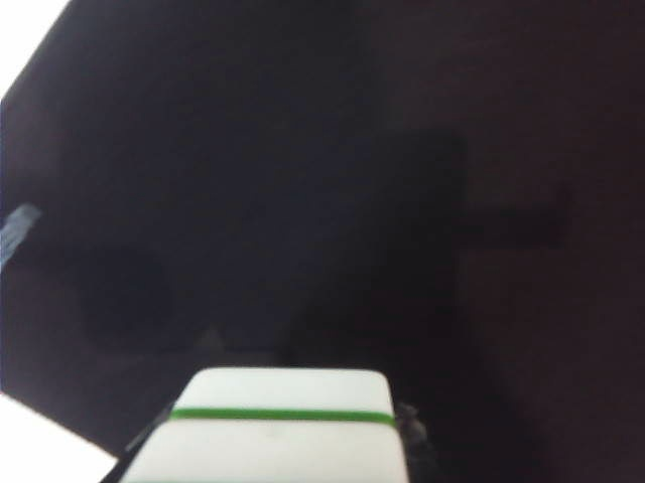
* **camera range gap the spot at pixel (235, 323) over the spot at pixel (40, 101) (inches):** 1
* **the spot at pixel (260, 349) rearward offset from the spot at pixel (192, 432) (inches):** 3
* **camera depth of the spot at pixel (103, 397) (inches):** 6
